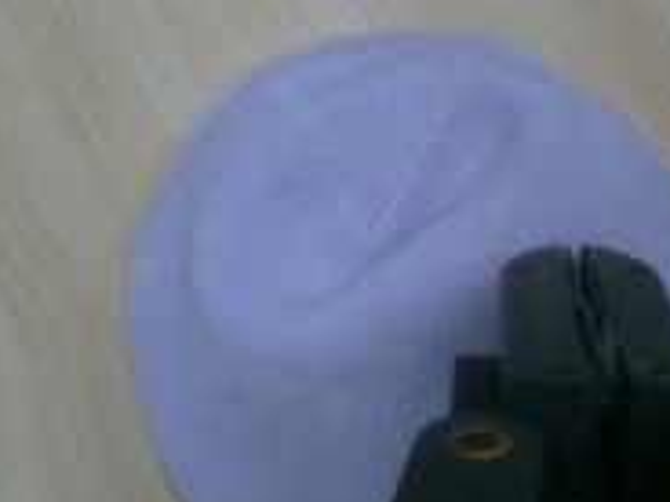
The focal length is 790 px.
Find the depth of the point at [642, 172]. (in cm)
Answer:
11.5 cm
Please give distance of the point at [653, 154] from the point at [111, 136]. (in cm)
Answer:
8.4 cm
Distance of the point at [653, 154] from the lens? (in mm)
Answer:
120 mm
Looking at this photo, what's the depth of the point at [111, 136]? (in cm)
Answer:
12.9 cm
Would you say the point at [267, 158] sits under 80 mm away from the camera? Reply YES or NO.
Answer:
NO
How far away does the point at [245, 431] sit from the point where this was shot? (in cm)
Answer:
10.2 cm
